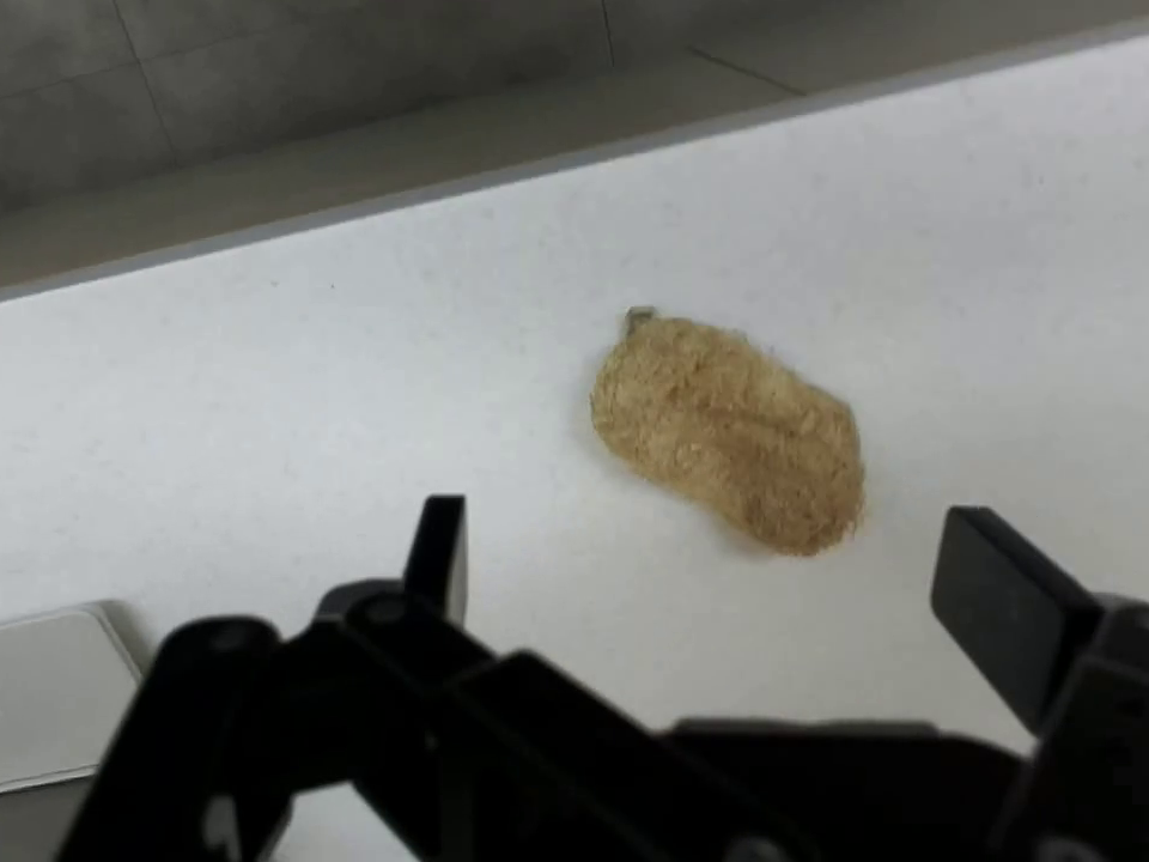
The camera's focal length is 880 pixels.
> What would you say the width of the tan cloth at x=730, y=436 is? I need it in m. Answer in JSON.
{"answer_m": 0.074}
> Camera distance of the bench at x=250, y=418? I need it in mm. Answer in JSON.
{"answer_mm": 390}
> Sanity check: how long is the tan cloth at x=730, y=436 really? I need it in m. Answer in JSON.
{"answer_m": 0.130}
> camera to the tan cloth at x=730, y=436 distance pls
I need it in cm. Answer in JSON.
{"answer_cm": 37.1}
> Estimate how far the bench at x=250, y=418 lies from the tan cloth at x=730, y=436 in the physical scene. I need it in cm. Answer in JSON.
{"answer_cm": 21.0}
